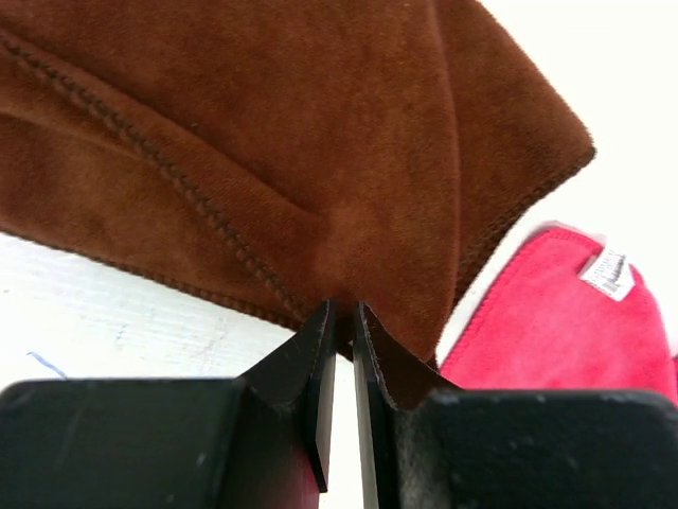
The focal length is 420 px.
Query: From the camera's view, is the brown towel at 267,158 positioned to the right of the gripper?
Result: no
Query: Horizontal direction for moving the pink towel at 545,331 to the brown towel at 267,158? (left/right)
Result: left
Query: Does the gripper have to shift right to be in line with the white care label, which stays put?
Result: yes
Query: Taking the brown towel at 267,158 as the reference, is the pink towel at 545,331 closer or farther from the camera's point of view?
Result: farther
Query: Does the brown towel at 267,158 need to move down or up in the image so that it reaches the white care label?
Result: down
Query: Which direction in the image, down or up, should the brown towel at 267,158 be moved toward the pink towel at 545,331?
Result: down
Query: Would 3 centimeters of travel straight ahead put the fingertips further forward than the white care label?
Result: no
